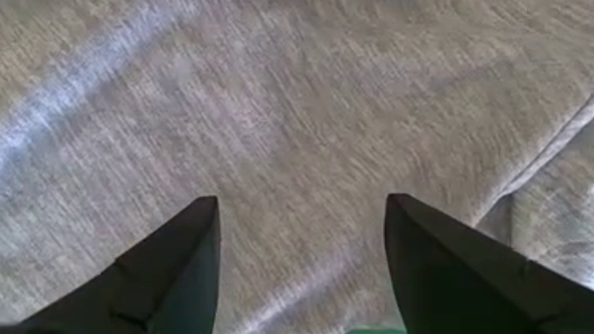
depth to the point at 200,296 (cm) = 8.2
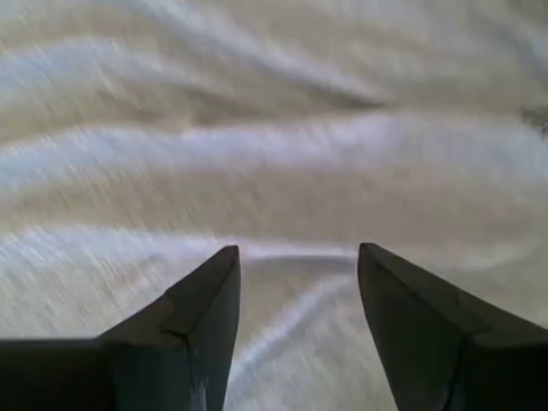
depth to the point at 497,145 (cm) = 21.2
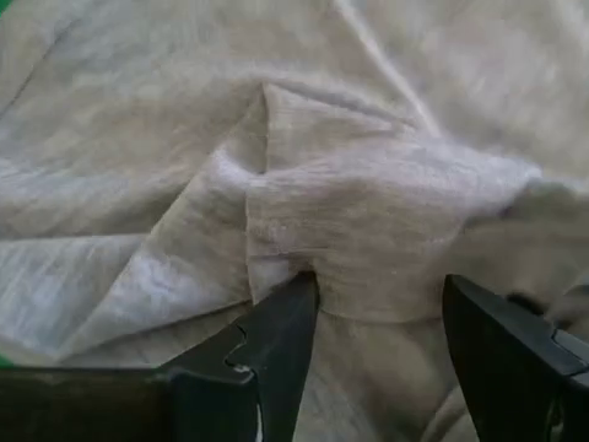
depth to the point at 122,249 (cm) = 10.9
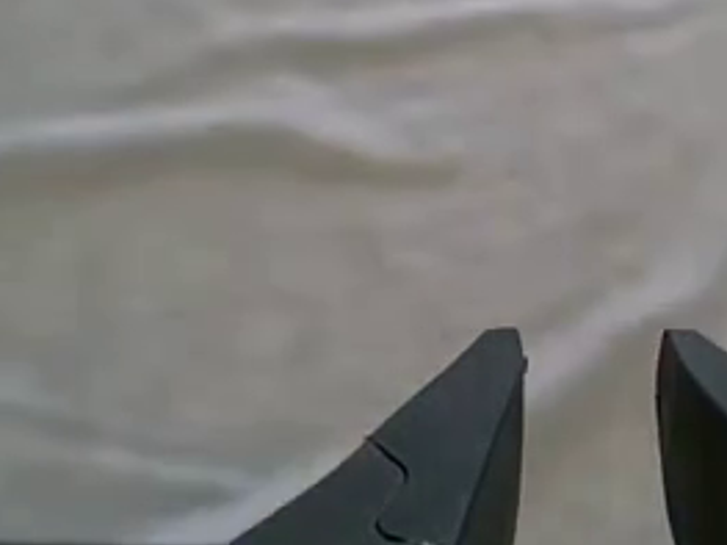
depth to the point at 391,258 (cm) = 22.8
